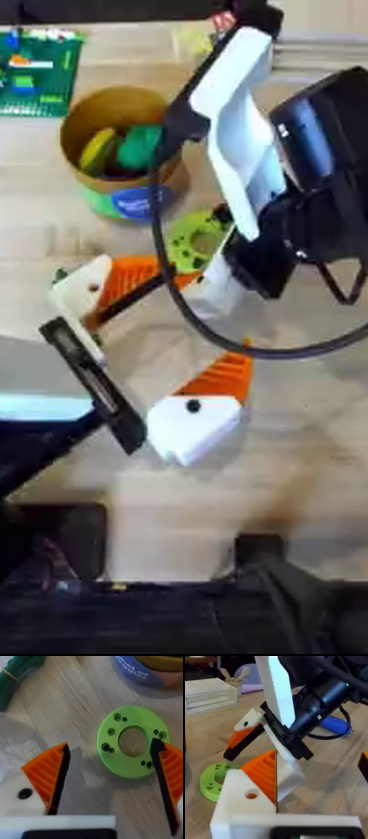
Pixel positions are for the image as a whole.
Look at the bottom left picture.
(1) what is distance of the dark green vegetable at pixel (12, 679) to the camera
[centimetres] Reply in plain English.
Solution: From the viewpoint of this photo, the dark green vegetable at pixel (12, 679) is 24.8 cm away.
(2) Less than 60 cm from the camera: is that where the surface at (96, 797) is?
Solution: yes
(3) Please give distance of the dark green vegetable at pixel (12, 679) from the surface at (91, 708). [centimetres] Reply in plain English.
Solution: The real-world distance between the dark green vegetable at pixel (12, 679) and the surface at (91, 708) is approximately 10.5 cm.
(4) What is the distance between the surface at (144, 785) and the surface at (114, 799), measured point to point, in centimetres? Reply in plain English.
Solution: Taking depth into account, the surface at (144, 785) and the surface at (114, 799) are 4.2 cm apart.
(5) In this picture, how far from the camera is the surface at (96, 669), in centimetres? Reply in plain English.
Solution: The estimated depth of the surface at (96, 669) from the camera is 25.6 cm.
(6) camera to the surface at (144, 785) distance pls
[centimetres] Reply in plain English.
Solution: The surface at (144, 785) lies at roughly 23.9 cm from the camera.
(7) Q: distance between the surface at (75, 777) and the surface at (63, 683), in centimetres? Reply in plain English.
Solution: The estimated distance from the surface at (63, 683) to the surface at (75, 777) is 12.5 cm.
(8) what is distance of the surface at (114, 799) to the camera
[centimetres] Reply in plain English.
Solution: The surface at (114, 799) is at a depth of 24.0 cm.
